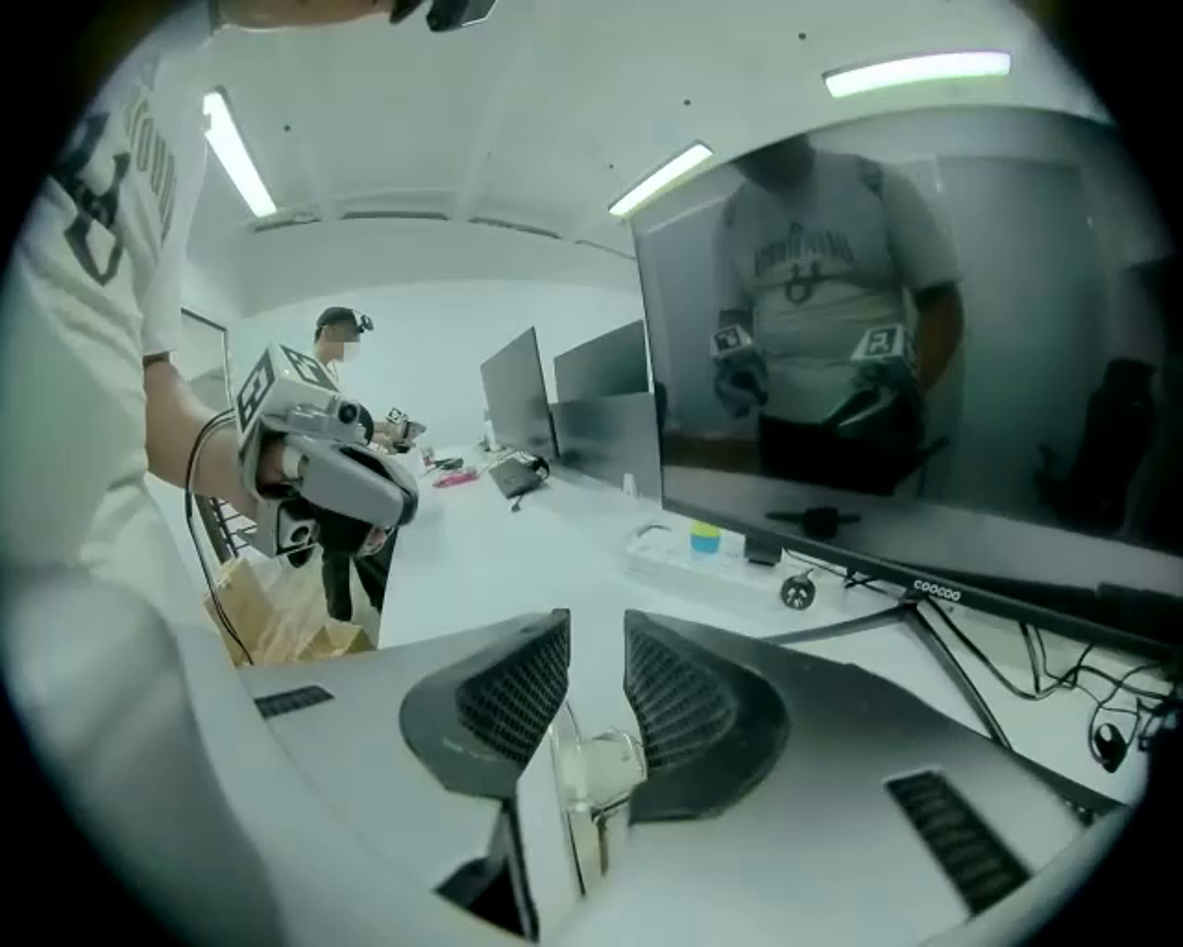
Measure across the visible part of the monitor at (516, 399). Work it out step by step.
Actual size ≈ 36.7 cm
Edge pixels: (506, 344), (527, 451)
Size in the image = √((527 − 506)² + (451 − 344)²) = 109 px
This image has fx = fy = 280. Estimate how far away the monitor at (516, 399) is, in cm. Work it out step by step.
Depth = focal length × actual size ÷ size in the image = 280 × 36.7 ÷ 109 = 94.3 cm
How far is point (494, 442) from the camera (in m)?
1.67
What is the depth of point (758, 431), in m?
0.24
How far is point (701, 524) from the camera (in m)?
0.38
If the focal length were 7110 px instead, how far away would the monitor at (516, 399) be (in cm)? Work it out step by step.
Depth = focal length × actual size ÷ size in the image = 7110 × 36.7 ÷ 109 = 2393.9 cm
